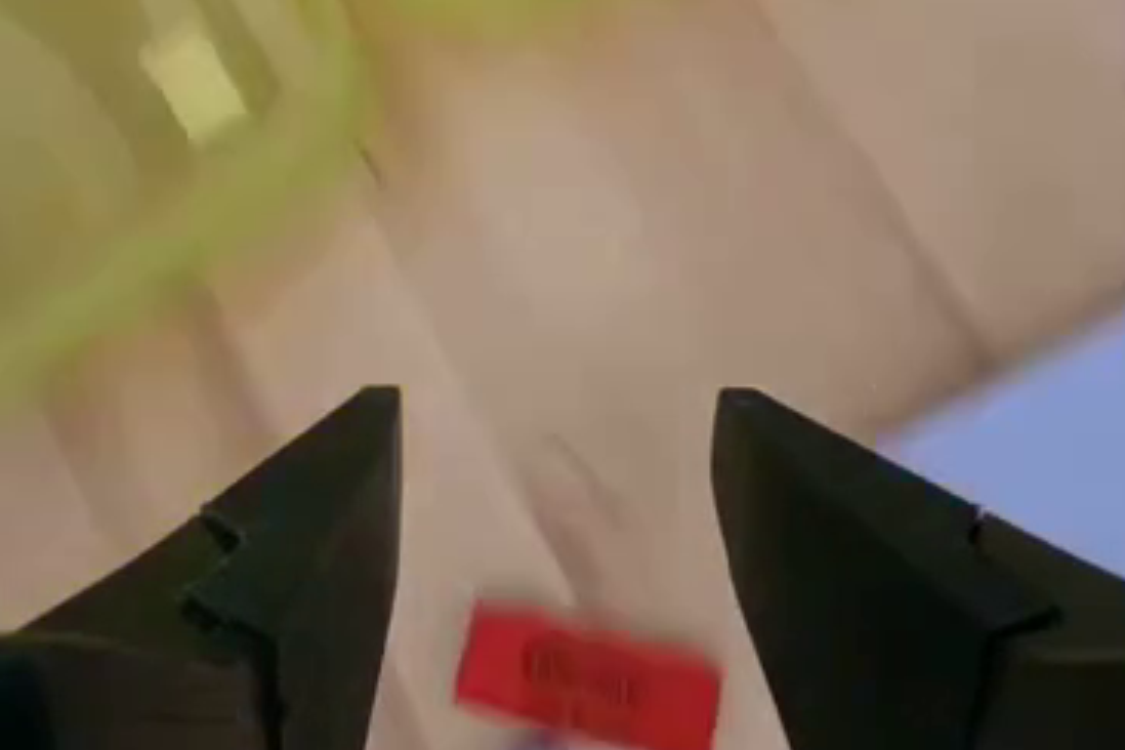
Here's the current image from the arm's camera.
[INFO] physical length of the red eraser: 5.0 cm.
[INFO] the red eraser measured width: 2.0 cm.
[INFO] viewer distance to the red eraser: 19.4 cm.
